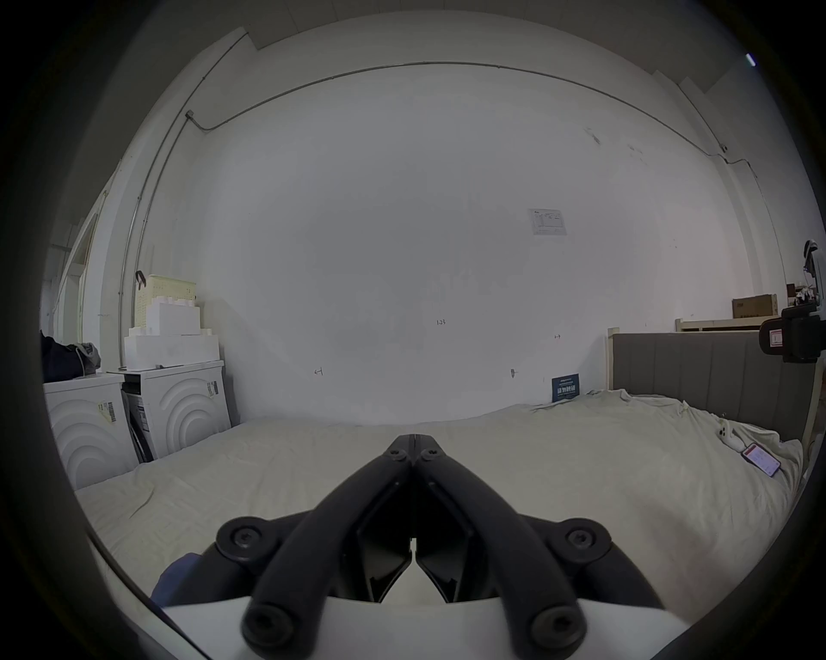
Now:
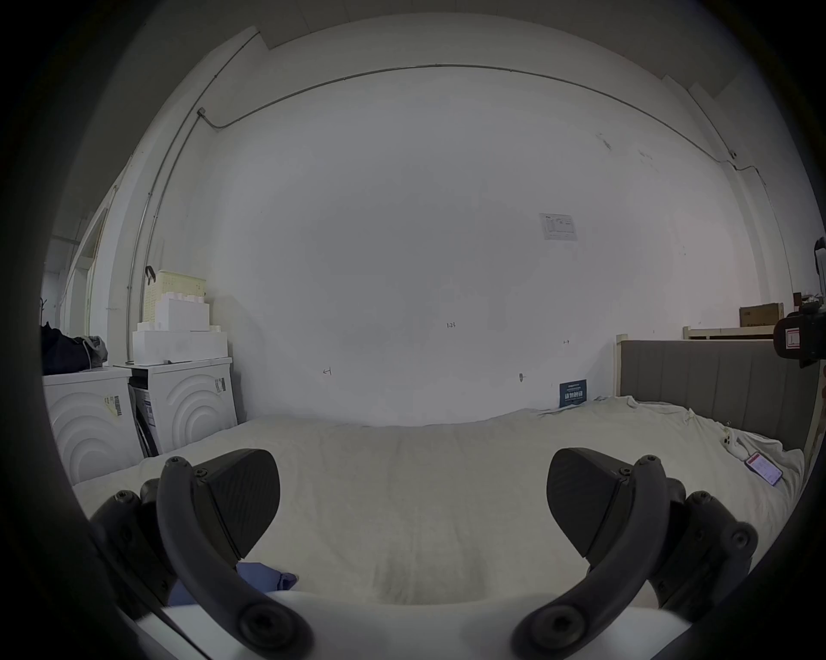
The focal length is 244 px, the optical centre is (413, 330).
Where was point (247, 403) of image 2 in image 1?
[240, 406]
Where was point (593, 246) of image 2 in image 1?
[582, 241]
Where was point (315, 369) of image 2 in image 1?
[306, 369]
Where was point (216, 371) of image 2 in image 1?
[208, 374]
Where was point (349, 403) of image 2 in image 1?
[341, 403]
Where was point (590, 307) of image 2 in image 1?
[580, 302]
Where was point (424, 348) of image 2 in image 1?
[414, 346]
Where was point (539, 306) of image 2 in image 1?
[529, 301]
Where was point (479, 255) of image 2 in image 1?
[468, 251]
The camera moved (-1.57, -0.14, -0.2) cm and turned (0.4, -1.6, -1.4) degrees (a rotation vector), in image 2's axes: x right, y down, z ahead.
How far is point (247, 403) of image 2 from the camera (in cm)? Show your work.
Match in image 1: (240, 406)
Lens distortion: too large to triangulate
Depth by eye ≈ 123.3 cm
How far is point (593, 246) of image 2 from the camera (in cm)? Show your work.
Match in image 1: (582, 241)
Lens distortion: too large to triangulate
Depth by eye ≈ 110.7 cm
